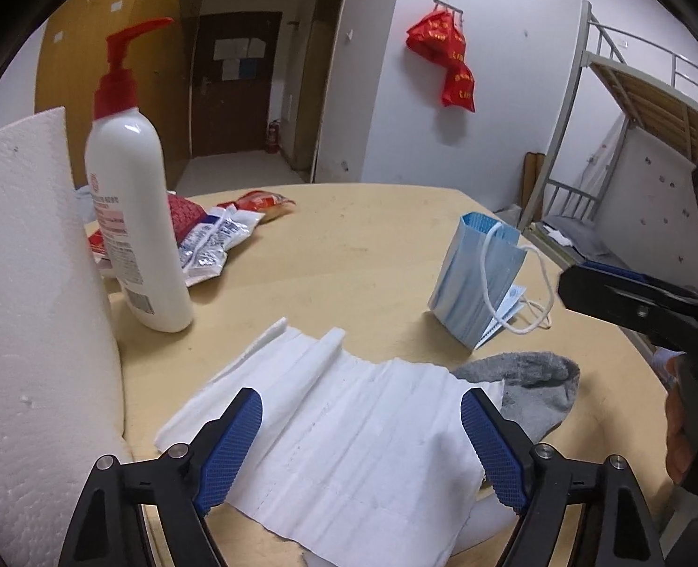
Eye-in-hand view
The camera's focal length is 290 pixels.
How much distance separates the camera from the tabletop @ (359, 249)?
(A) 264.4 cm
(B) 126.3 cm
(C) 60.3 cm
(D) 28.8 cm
D
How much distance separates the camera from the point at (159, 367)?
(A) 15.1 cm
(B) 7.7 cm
A
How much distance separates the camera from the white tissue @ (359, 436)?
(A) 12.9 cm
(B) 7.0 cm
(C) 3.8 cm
A
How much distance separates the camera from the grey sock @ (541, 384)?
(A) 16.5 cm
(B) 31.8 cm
A
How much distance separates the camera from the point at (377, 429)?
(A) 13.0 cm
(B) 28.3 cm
A
